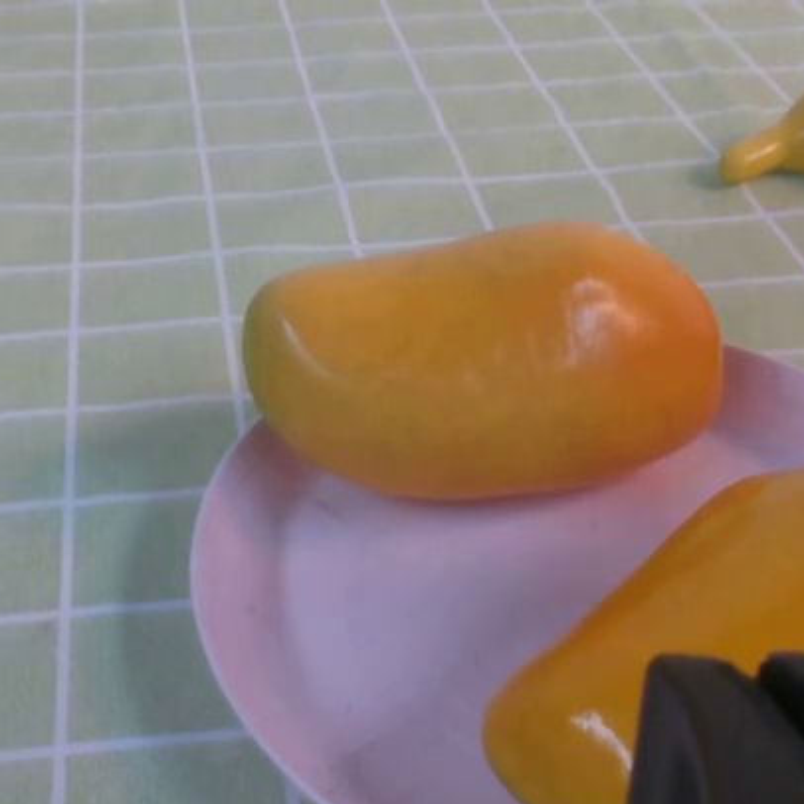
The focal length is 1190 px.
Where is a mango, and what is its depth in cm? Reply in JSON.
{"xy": [543, 355], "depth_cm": 26.5}
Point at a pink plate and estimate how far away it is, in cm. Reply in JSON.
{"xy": [367, 618], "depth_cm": 27.9}
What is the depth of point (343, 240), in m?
0.410
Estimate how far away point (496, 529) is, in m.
0.300
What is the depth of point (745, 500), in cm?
23.0
